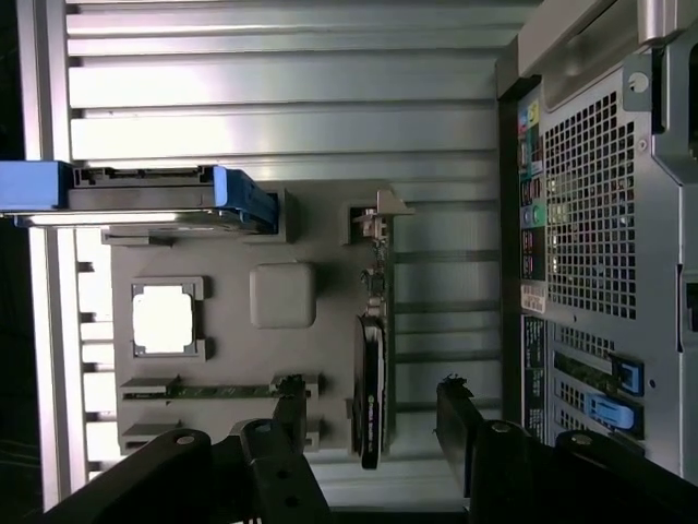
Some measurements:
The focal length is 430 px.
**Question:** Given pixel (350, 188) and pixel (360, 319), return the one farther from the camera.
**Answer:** pixel (350, 188)

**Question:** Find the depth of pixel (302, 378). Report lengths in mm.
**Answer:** 326mm

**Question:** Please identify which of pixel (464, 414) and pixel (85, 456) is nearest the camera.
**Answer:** pixel (464, 414)

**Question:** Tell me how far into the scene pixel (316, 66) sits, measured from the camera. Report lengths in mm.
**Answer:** 333mm

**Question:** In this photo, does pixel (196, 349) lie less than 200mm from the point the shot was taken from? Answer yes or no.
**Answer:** no

